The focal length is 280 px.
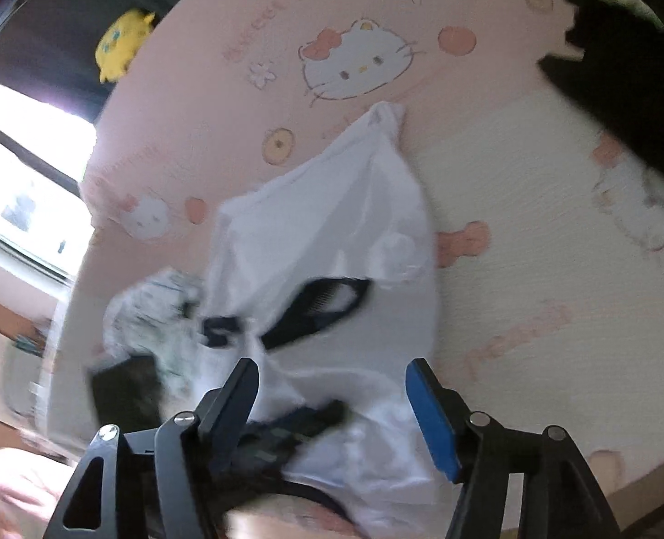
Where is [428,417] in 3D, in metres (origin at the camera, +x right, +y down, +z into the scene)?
(0.034, 0.051, 0.084)

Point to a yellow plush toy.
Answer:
[121, 44]

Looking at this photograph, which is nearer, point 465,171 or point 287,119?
point 465,171

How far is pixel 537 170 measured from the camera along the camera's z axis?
19.2 centimetres

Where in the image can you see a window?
(14, 190)

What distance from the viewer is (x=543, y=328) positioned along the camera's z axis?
149mm

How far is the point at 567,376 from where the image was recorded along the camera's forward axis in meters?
0.127

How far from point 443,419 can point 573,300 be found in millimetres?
153

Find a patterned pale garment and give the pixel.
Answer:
[151, 318]

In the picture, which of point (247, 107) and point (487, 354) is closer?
point (487, 354)

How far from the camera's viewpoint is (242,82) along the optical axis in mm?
369

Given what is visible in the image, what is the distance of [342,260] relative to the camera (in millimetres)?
244

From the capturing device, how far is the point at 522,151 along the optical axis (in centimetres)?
20.6

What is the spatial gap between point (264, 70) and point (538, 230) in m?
0.434

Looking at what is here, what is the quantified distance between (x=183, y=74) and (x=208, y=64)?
0.052 m

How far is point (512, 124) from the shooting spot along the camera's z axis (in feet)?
0.724

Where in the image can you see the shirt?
(334, 226)

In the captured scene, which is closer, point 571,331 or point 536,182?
point 571,331

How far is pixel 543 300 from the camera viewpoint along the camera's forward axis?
6.13 inches

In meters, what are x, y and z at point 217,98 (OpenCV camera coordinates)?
(-0.191, -0.290, 0.383)

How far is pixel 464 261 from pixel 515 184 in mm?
91
